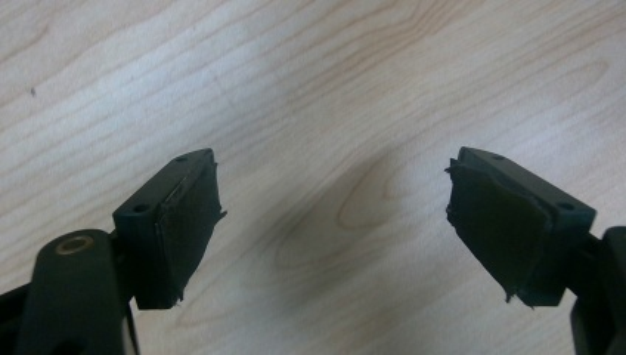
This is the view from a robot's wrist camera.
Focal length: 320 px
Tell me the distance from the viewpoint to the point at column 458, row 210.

around 10.2 cm

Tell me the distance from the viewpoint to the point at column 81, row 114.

around 12.8 cm

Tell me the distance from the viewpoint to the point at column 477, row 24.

around 13.0 cm

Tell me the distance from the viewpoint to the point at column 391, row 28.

around 12.9 cm

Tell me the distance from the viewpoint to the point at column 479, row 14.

around 13.0 cm

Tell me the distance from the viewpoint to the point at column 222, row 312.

around 12.9 cm

